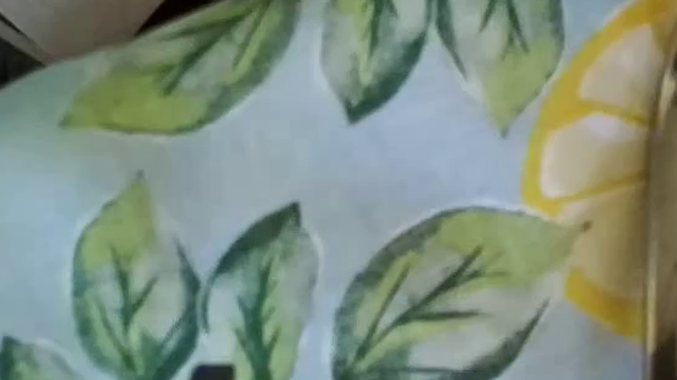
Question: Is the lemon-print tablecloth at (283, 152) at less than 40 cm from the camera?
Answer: Yes

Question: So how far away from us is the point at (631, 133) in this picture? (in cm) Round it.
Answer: Around 18 cm

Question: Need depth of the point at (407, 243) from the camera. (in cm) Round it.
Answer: Around 18 cm

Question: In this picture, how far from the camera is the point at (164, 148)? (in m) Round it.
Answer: Around 0.18 m

